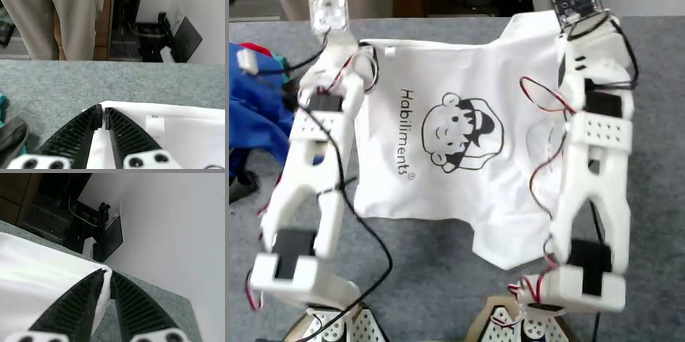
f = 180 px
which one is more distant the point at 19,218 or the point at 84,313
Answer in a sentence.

Between the point at 84,313 and the point at 19,218, the one that lies farther from the camera is the point at 19,218.

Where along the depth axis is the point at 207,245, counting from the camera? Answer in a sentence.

The point at 207,245 appears at a camera distance of 58.5 cm.

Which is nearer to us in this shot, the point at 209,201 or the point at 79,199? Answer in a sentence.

Of the point at 209,201 and the point at 79,199, the one in front from the camera's view is the point at 209,201.

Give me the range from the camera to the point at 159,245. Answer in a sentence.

The point at 159,245 appears at a camera distance of 80.9 cm.

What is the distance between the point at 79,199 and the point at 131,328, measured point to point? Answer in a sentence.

Between the point at 79,199 and the point at 131,328, the distance is 183.8 cm.

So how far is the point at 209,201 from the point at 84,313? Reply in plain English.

Straight-line distance, the point at 209,201 to the point at 84,313: 68.7 cm.

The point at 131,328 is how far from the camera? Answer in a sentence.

The estimated depth of the point at 131,328 from the camera is 8.6 cm.

